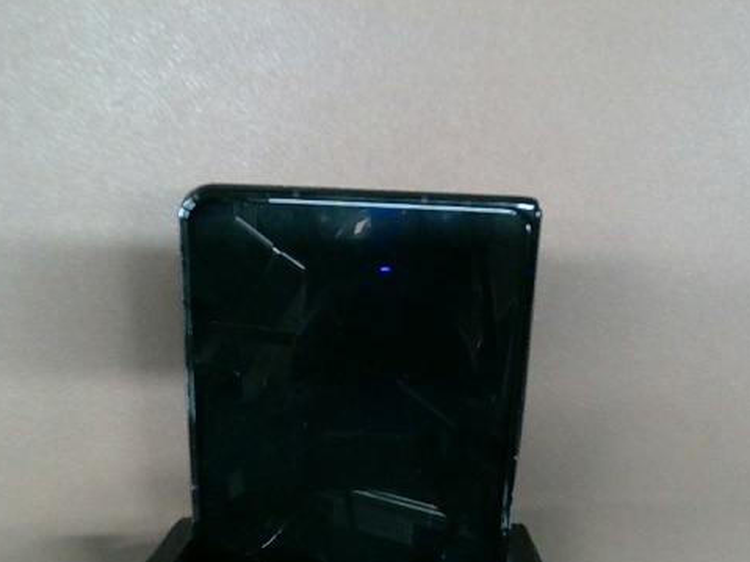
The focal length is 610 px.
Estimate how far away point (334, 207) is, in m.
0.118
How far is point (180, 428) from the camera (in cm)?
14.0
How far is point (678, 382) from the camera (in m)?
0.164
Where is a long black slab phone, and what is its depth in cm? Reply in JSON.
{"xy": [357, 418], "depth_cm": 12.7}
